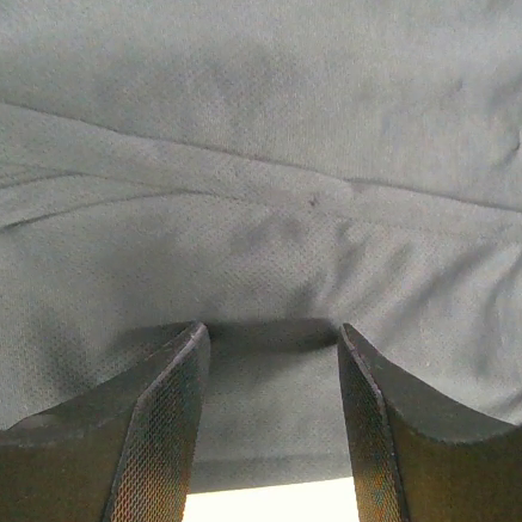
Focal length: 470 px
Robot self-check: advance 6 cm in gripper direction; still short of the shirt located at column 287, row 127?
No
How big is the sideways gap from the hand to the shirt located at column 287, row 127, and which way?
0.6 cm to the right
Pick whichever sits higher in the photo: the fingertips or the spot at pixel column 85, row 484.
The fingertips
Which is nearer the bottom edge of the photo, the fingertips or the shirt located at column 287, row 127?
The fingertips
